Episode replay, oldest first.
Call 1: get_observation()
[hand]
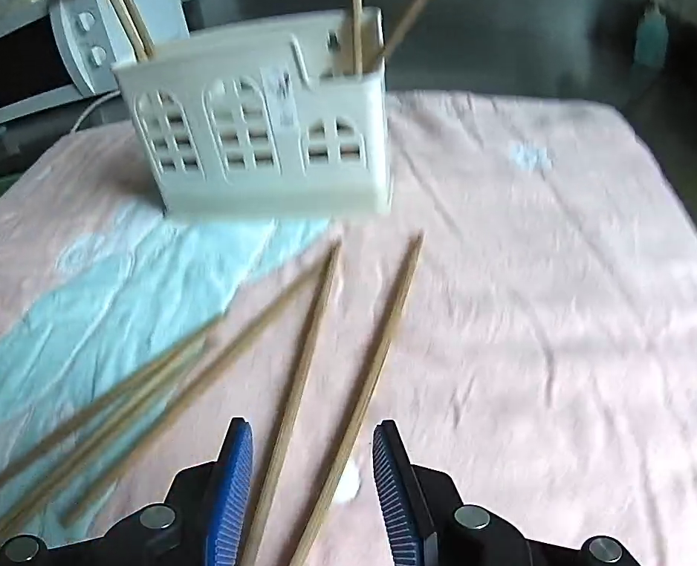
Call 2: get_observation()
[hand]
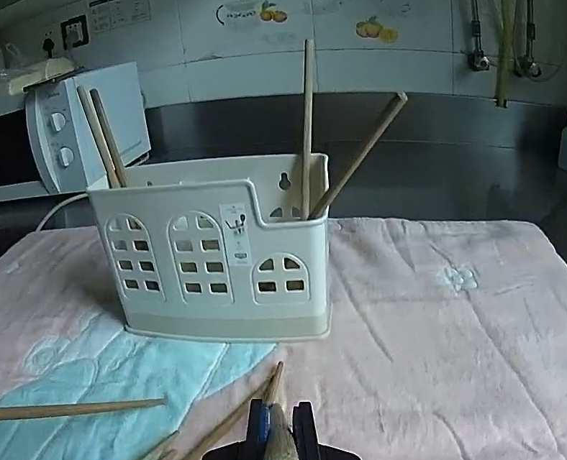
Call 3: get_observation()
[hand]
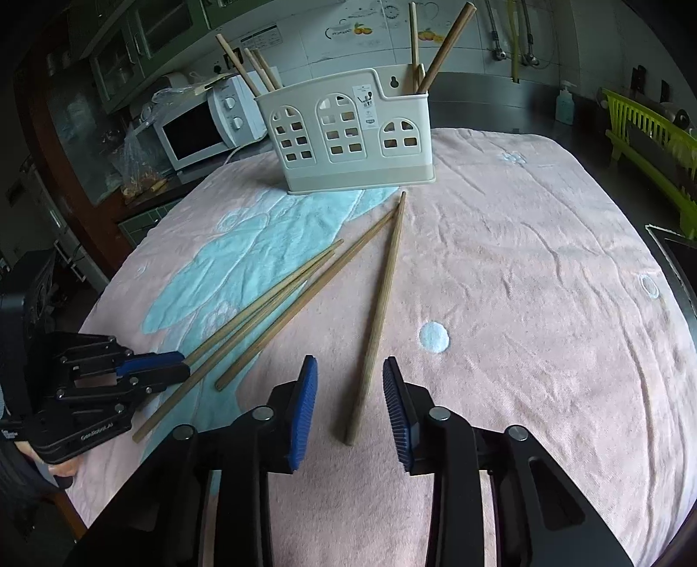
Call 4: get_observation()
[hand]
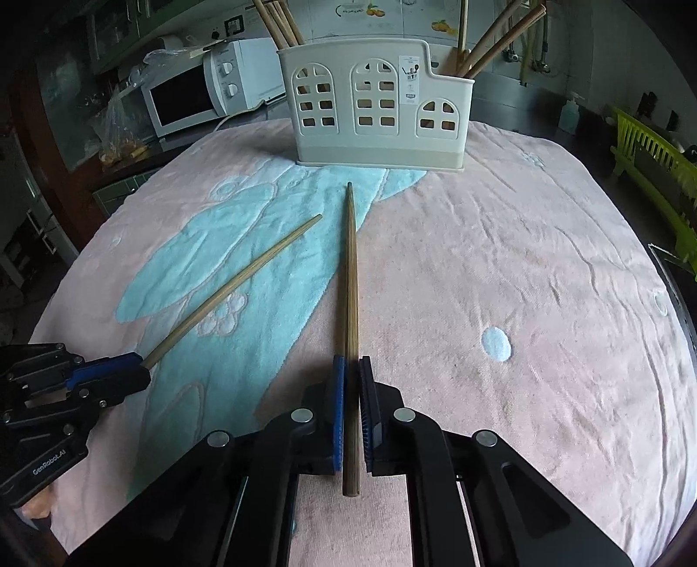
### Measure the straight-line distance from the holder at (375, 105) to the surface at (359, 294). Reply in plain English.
About 19.1 cm apart.

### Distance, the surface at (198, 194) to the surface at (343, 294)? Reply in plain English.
Approximately 24.0 cm.

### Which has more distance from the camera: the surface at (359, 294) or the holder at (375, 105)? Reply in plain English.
the holder at (375, 105)

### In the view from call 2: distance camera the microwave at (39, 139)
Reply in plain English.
It's about 79.0 cm away.

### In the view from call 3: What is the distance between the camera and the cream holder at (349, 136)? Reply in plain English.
Looks like 25.6 cm.

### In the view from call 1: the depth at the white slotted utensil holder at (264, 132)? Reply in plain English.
Roughly 30.1 cm.

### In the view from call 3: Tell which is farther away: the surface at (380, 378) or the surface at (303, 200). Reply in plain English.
The surface at (303, 200) is farther.

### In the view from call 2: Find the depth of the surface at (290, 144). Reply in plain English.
Estimated at 107.0 cm.

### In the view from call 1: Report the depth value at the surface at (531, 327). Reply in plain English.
25.4 cm from the camera.

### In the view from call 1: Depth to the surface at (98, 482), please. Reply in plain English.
I'd say 20.2 cm.

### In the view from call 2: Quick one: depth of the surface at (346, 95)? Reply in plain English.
It's roughly 103.2 cm from the lens.

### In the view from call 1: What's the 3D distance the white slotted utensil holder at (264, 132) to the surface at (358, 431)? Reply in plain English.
roughly 20.6 cm

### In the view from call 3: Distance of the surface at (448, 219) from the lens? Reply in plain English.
23.0 cm, roughly.

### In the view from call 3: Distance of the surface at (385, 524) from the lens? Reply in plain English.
Its depth is about 9.5 cm.

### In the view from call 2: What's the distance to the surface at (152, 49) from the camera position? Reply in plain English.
Depth: 106.1 cm.

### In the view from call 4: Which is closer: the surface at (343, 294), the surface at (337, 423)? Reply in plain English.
Going with the surface at (337, 423).

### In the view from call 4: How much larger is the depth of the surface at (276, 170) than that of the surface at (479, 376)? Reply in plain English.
By about 15.8 cm.

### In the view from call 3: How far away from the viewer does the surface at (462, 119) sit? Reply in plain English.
Estimated at 77.6 cm.

